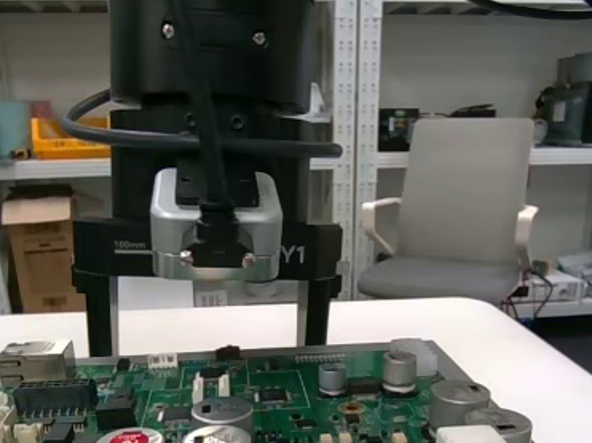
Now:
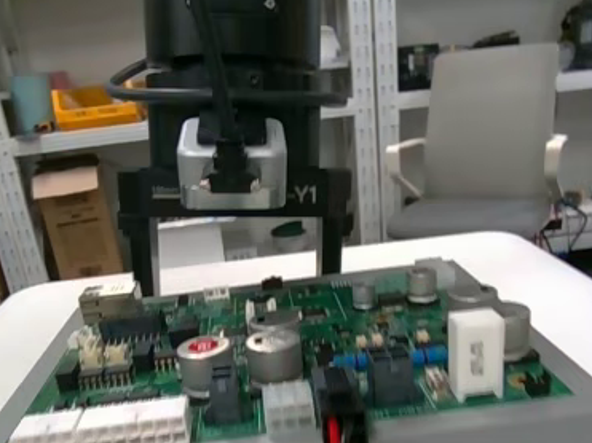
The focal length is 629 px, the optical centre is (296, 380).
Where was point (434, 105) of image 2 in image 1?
[412, 168]
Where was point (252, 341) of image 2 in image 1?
[192, 440]
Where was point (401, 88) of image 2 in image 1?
[380, 148]
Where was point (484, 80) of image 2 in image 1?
[461, 147]
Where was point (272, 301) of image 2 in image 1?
[225, 378]
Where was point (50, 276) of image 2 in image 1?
[11, 304]
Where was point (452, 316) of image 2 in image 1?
[442, 431]
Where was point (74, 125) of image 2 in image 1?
[51, 154]
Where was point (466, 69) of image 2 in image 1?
[444, 135]
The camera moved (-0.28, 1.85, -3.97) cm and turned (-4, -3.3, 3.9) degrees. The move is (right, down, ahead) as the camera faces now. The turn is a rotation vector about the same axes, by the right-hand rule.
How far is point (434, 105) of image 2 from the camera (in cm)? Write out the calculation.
Same point in image 1: (412, 168)
Lens distortion: small
With the camera's turn undone = (412, 168) rotated by (4, 3.3, -3.9) degrees = (437, 106)
Disparity in x = 437 − 434 = 3 px, too small to triangulate
Estimated depth ≈ 222.6 cm
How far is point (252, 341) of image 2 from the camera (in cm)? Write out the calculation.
Same point in image 1: (192, 440)
Lens distortion: small
With the camera's turn undone = (192, 440) rotated by (4, 3.3, -3.9) degrees = (232, 401)
Disparity in y = 401 − 341 = 60 px
Pixels from centre = 401 − 380 = 21 px
Depth = (focal length × move down − pixels from centre × move ahead) / disparity = (629 × 1.85 − 21 × (-3.97)) / 60 = (1163.65 − (-83.37)) / 60 = 1247.02 / 60 = 20.8 cm
